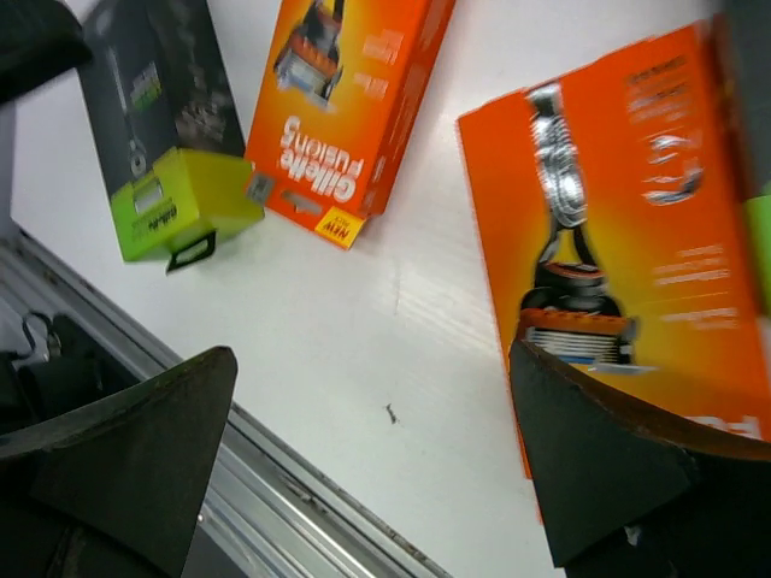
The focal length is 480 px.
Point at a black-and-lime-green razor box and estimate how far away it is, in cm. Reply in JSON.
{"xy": [157, 89], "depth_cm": 29.4}
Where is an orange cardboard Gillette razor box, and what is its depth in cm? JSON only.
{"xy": [349, 60], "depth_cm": 25.4}
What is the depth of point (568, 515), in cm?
10.3
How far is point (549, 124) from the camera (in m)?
0.204
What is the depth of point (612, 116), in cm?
19.0
